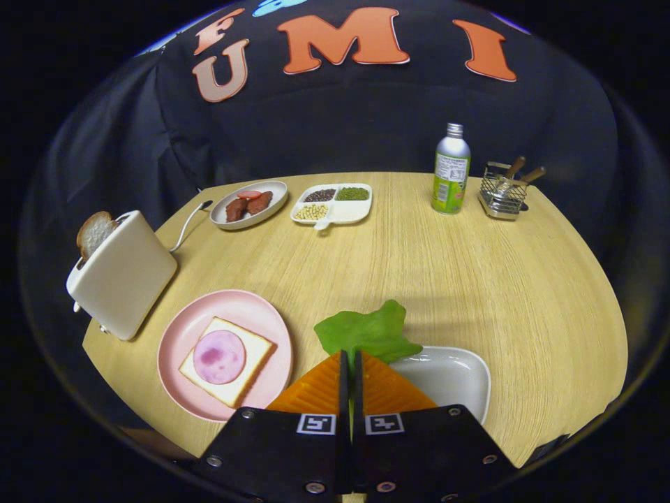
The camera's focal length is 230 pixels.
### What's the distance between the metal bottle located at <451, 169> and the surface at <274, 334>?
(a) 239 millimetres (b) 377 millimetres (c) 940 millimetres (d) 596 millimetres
b

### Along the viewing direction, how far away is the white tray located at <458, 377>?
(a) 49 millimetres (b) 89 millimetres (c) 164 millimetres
c

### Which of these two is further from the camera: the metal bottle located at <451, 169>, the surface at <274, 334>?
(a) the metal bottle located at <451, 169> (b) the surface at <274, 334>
a

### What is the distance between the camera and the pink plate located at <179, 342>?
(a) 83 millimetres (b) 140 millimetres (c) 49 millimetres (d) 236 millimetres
d

